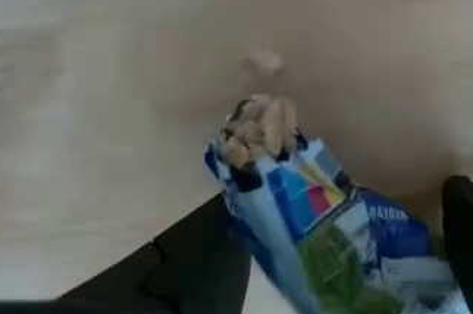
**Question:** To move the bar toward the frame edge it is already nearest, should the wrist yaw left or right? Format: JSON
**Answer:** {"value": "left"}

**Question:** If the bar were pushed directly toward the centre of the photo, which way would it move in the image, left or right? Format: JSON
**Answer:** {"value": "left"}

